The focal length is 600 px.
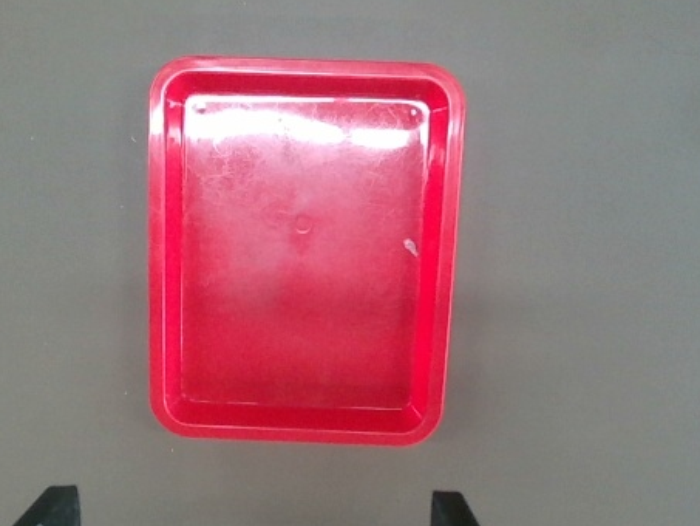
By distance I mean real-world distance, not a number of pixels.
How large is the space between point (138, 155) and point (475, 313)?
1.114 ft

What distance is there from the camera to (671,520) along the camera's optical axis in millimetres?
598

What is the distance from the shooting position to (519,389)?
57.4cm

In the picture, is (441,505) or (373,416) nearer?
(441,505)

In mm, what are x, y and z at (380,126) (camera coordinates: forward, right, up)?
(537, 26, 120)

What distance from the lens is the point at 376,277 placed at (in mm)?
552

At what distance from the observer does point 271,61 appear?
0.498 meters

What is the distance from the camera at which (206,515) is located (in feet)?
1.875

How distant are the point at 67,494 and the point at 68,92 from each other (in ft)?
1.553

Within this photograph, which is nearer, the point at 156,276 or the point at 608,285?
the point at 156,276

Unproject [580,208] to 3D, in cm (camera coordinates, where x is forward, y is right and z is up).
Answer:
(55.7, 20.6, 4.9)

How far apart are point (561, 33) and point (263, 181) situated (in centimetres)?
28.9

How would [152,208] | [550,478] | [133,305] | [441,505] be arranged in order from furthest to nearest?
[550,478] → [133,305] → [152,208] → [441,505]

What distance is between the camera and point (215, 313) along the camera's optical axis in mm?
547

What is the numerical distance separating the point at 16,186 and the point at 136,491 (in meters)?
0.313

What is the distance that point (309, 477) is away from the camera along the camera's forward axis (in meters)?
0.573

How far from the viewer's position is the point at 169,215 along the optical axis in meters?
0.514

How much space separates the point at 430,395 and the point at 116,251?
1.033 ft

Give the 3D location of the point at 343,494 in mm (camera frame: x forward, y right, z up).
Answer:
(577, -6, -226)

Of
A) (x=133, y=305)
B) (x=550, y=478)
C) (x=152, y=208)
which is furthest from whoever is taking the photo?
(x=550, y=478)

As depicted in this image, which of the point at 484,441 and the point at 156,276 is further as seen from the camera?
the point at 484,441

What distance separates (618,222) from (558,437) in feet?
0.685

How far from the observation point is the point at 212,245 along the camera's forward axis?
1.771 ft
